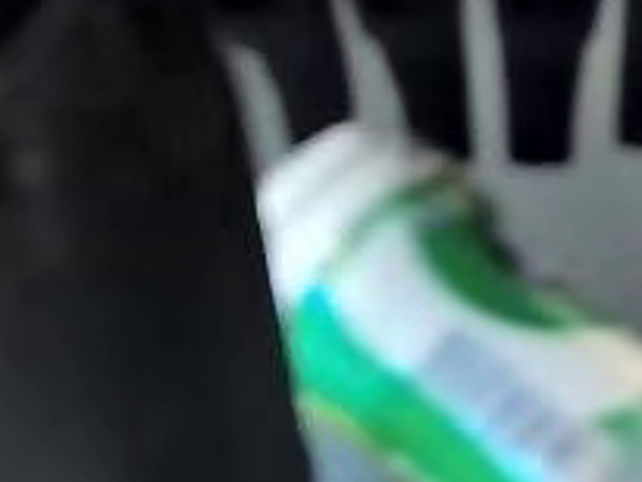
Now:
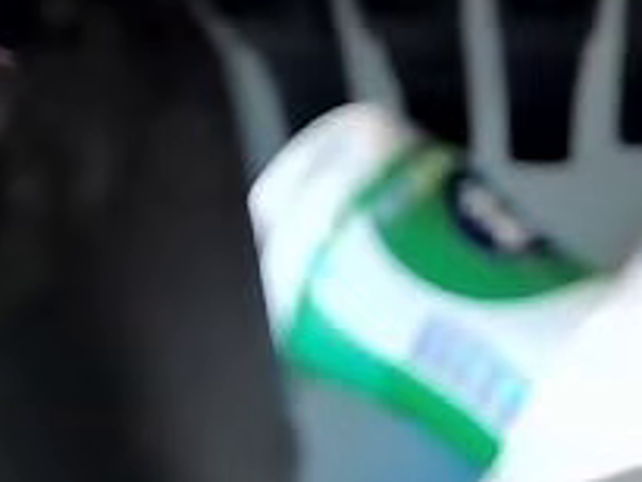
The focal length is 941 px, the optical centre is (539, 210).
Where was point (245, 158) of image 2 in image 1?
on the gripper
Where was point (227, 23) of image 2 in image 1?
on the gripper
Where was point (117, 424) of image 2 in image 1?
on the gripper
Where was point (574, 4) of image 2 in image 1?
on the gripper
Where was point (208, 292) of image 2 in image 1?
on the gripper
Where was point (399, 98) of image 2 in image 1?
on the gripper
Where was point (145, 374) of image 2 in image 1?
on the gripper
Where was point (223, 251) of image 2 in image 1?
on the gripper
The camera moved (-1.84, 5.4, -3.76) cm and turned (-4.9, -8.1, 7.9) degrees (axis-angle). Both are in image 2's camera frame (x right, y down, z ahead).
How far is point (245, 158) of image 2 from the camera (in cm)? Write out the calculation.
Same point in image 1: it moves with the camera, so can't triangulate
Estimated depth ≈ 7.4 cm
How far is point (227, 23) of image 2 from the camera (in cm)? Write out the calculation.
Same point in image 1: it moves with the camera, so can't triangulate
Estimated depth ≈ 10.8 cm
